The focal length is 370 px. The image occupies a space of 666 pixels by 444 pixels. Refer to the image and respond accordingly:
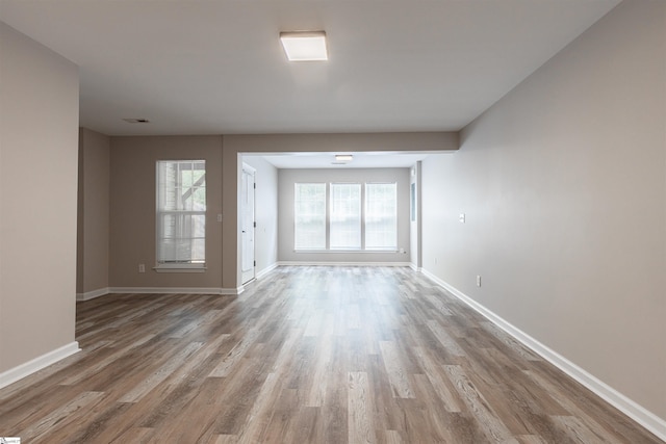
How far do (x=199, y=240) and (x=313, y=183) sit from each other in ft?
13.8

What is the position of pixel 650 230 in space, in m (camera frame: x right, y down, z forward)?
(1.73, 0.05, 2.00)

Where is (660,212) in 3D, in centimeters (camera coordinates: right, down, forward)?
(172, -5, 193)

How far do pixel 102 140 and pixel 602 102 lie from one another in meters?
6.32

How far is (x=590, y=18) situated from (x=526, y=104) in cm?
104

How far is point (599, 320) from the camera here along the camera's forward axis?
7.89ft

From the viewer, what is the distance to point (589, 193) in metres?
2.50

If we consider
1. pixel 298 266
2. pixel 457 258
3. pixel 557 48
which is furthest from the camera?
pixel 298 266

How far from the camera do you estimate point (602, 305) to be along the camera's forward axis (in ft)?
7.82

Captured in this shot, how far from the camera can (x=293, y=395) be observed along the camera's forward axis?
236cm

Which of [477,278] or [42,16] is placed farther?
[477,278]

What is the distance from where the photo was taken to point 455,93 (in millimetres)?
3818

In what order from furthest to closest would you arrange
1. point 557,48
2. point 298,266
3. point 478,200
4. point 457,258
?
1. point 298,266
2. point 457,258
3. point 478,200
4. point 557,48

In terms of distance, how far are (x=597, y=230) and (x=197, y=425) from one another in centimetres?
273

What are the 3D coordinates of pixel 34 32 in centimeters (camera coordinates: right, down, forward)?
(-213, -136, 263)

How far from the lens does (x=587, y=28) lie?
252cm

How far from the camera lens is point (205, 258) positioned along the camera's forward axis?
228 inches

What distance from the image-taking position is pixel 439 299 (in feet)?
17.2

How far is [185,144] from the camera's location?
5.83m

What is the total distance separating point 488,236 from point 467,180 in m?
1.08

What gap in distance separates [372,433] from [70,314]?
8.91 feet

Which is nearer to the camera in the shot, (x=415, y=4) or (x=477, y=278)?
(x=415, y=4)

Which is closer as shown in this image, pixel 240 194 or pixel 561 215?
pixel 561 215
